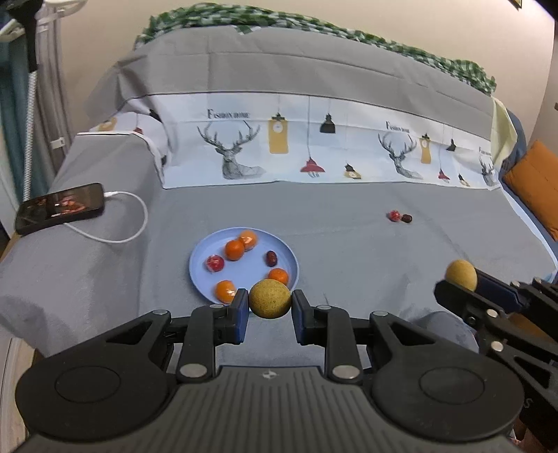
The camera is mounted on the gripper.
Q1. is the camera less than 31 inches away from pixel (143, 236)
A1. Yes.

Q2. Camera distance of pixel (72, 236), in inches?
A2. Approx. 11.1 inches.

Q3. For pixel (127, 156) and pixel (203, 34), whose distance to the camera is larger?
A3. Pixel (203, 34).

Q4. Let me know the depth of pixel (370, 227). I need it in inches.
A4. Approx. 24.2 inches.

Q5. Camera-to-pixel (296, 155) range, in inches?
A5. Approx. 30.7 inches.

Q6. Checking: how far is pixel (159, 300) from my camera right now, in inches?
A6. Approx. 15.9 inches.

